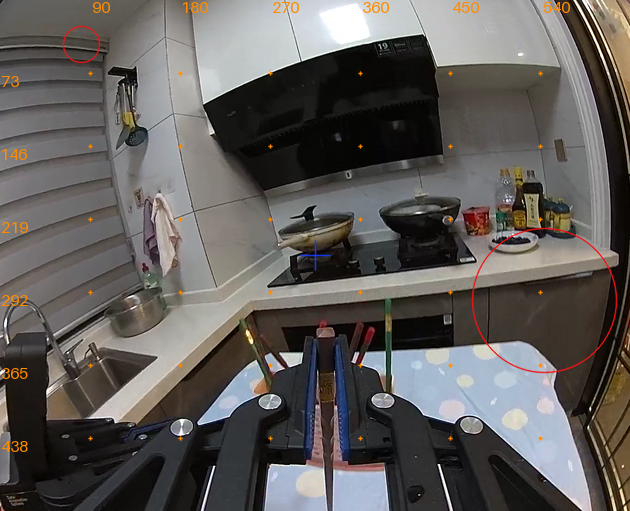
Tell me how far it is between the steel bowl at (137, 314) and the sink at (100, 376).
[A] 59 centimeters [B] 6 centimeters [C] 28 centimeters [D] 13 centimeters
C
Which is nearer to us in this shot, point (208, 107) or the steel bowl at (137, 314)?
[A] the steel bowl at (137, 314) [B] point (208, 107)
A
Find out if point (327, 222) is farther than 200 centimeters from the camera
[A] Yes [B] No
B
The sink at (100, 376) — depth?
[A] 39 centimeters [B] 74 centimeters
B
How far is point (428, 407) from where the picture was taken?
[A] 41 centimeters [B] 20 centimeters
A
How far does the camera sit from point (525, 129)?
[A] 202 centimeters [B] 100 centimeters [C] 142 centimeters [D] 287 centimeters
B
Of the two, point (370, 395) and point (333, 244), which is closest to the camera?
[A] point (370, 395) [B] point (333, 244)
A
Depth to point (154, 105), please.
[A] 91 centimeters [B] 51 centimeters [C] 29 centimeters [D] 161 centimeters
A
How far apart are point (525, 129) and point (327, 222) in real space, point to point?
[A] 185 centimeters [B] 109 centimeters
B
